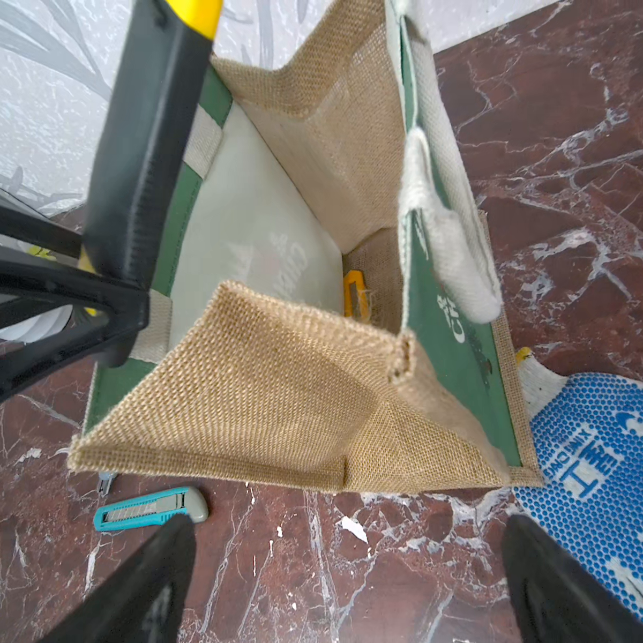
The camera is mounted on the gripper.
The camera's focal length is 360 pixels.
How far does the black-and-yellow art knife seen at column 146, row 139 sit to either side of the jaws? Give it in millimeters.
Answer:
For the black-and-yellow art knife seen at column 146, row 139: 66 millimetres left.
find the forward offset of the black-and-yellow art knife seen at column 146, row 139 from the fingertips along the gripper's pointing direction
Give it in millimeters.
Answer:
68 millimetres forward.
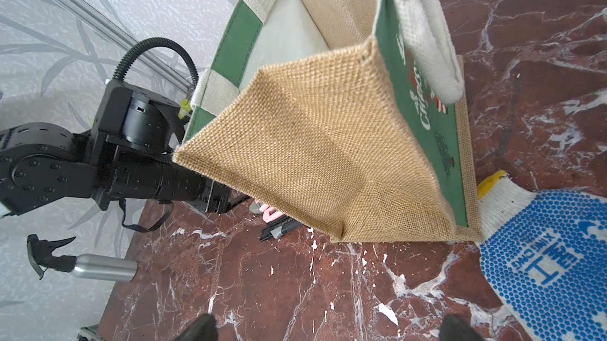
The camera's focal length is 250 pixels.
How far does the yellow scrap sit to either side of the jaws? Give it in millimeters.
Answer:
For the yellow scrap: 182 millimetres right.
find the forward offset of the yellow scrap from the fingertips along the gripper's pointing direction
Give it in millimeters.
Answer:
191 millimetres forward.
